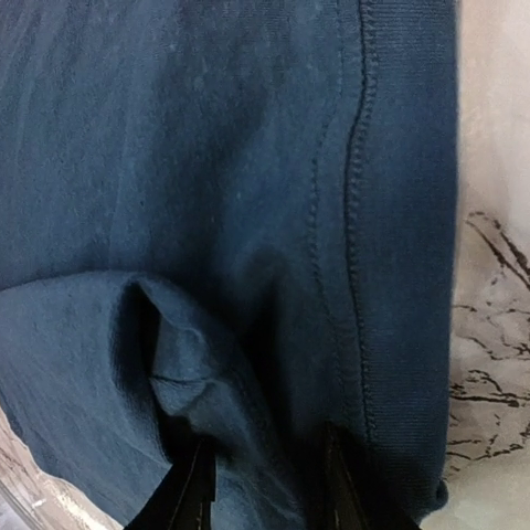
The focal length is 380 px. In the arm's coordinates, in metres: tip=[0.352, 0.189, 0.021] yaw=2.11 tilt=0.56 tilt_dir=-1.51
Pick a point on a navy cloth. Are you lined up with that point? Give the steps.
Navy cloth: at (186, 201)
Going straight down, the gripper lands at: (265, 455)
Gap right in the picture ≈ -0.022 m
Gap up in the picture ≈ 0.066 m
Picture right, in the arm's axes = (cos(yaw), sin(yaw)) = (cos(2.11), sin(2.11)) = (-0.513, 0.858)
Picture up, in the arm's axes = (-sin(yaw), cos(yaw)) = (-0.858, -0.513)
Move = gap right × picture right + gap up × picture up = -0.022 × (-0.513, 0.858) + 0.066 × (-0.858, -0.513) = (-0.045, -0.053) m
New position = tip + move = (0.352, 0.189) + (-0.045, -0.053) = (0.307, 0.136) m
Length of the move = √((-0.045)² + (-0.053)²) = 0.070 m
Lined up (within 0.02 m)? 0.070 ≥ 0.02, so no
